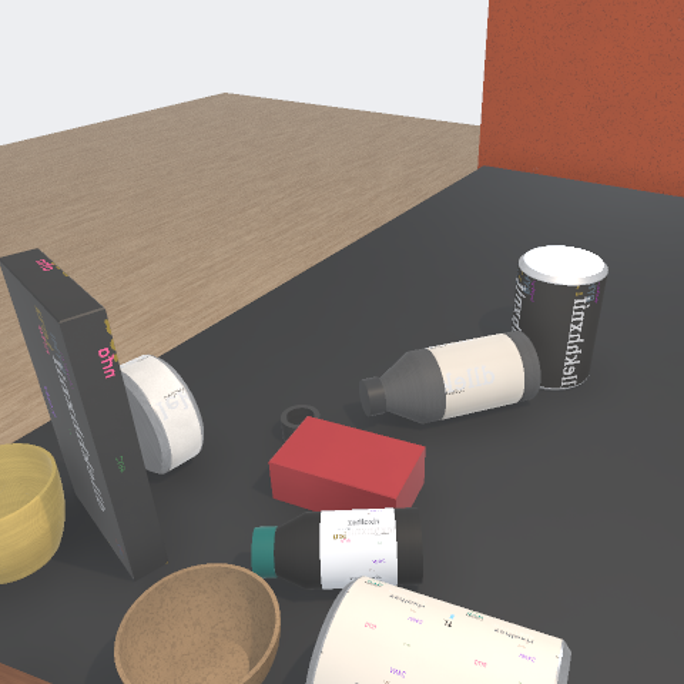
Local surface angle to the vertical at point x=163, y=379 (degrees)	63°
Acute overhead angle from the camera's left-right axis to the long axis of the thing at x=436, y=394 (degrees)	16°
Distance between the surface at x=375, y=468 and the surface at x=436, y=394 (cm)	9.2 centimeters
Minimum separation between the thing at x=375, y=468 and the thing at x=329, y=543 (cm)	0.5 centimeters
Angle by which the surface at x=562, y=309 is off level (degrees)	90°
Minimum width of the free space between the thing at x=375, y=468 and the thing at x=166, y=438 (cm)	5.8 centimeters
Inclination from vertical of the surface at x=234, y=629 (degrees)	41°
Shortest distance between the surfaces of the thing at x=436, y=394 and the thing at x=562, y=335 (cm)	0.7 centimeters
